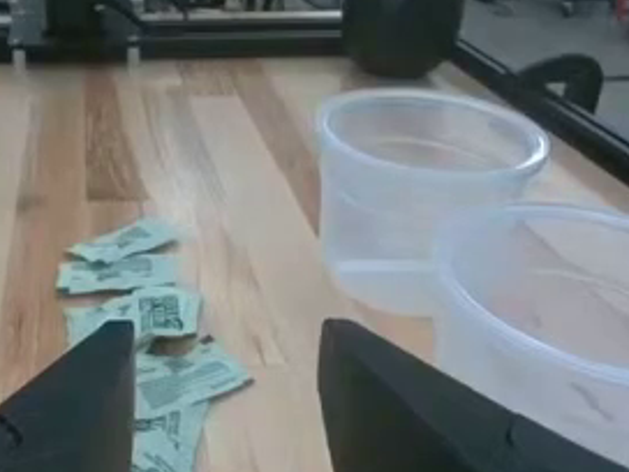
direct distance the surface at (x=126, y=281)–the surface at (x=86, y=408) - 321 mm.
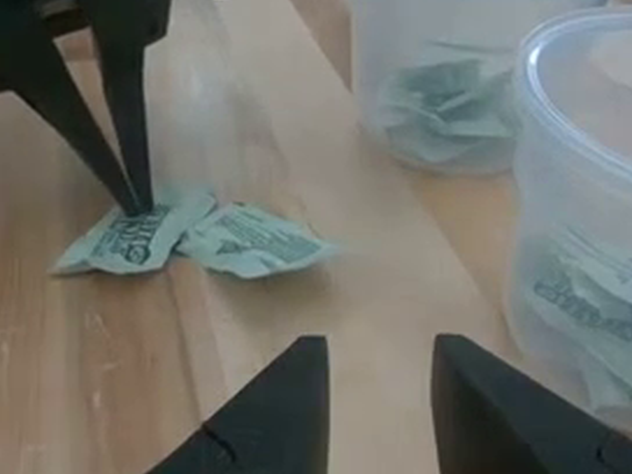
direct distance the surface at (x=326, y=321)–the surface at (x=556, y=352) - 70 mm.
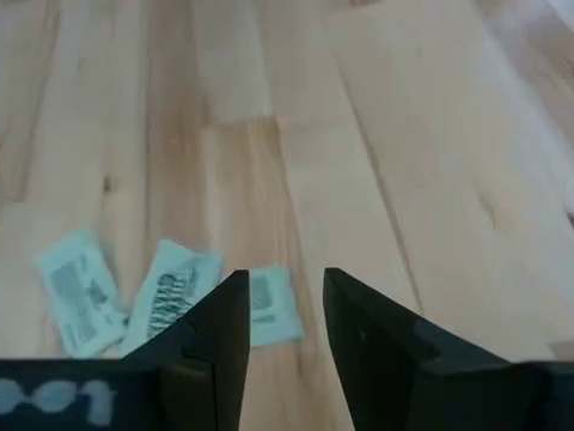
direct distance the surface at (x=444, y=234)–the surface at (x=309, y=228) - 62 mm.
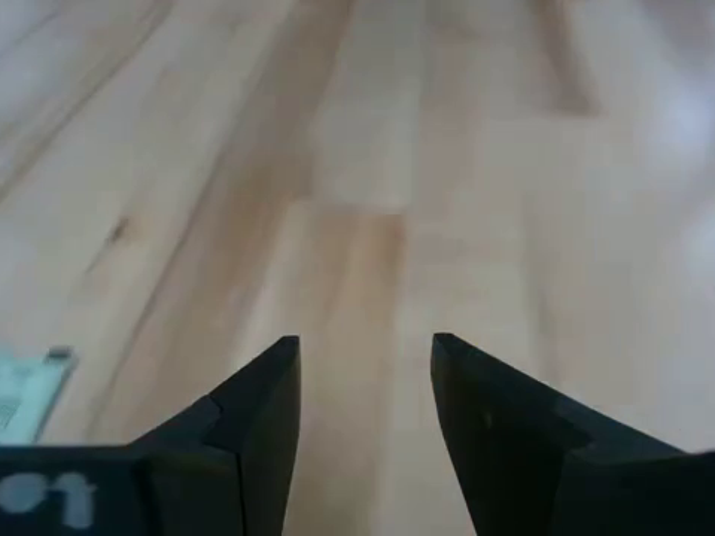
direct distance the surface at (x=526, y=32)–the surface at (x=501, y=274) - 213 mm.
